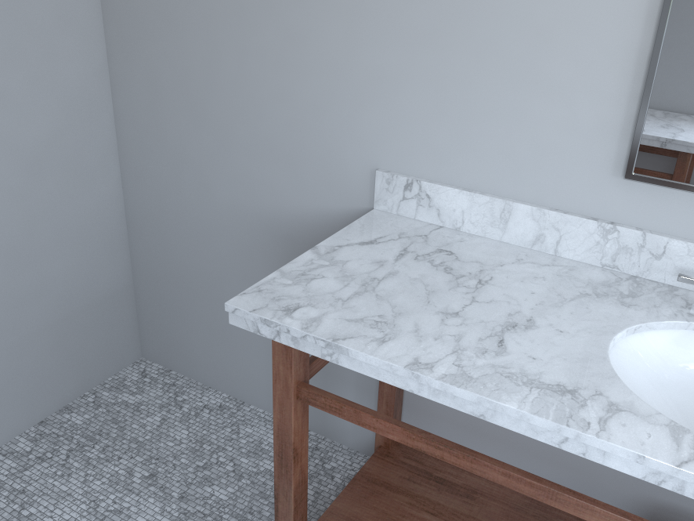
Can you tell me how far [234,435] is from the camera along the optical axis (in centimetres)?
235

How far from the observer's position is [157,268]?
2486 millimetres

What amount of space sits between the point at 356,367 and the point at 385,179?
2.25 ft

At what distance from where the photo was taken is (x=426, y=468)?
6.57 ft

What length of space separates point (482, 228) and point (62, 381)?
157 cm

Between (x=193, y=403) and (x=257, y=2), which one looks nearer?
(x=257, y=2)

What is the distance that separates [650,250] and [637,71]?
390mm

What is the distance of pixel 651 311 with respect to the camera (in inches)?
56.4

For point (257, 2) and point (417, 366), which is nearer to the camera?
point (417, 366)

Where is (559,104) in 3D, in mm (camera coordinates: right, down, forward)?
(475, -348, 1543)

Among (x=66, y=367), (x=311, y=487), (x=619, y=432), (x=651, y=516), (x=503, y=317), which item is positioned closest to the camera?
(x=619, y=432)

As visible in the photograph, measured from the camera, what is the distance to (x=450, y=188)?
1.74 meters

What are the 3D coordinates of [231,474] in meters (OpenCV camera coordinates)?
(-0.36, 0.67, 2.18)

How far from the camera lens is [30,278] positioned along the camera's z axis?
2.19m

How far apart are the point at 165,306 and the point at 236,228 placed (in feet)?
1.73

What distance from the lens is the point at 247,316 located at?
1383 millimetres

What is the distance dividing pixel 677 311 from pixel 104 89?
5.91 ft

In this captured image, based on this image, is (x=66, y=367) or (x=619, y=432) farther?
(x=66, y=367)

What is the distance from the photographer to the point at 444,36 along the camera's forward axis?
162 centimetres

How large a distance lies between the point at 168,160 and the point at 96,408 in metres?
0.92

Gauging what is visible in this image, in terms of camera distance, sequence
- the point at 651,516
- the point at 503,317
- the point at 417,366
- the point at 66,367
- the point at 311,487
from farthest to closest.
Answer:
the point at 66,367, the point at 311,487, the point at 651,516, the point at 503,317, the point at 417,366

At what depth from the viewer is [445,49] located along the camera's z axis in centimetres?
164

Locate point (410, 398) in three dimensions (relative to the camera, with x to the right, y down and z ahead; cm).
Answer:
(19, 42, 209)
